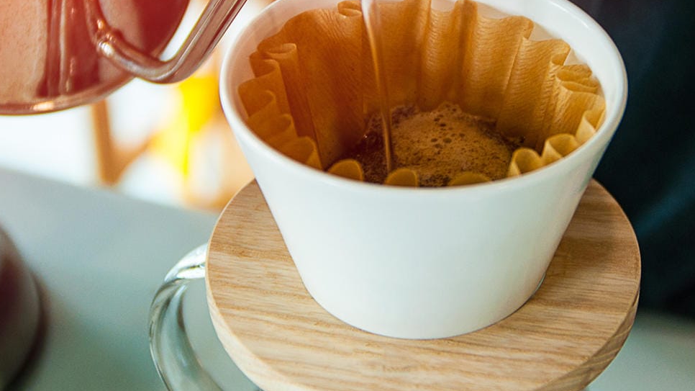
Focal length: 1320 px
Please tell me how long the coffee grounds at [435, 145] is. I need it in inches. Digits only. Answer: 1.9
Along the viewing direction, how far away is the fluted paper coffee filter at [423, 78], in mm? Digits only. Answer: 389
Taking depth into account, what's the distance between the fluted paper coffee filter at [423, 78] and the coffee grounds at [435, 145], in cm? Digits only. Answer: 2.7
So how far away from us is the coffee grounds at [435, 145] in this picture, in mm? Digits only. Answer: 369
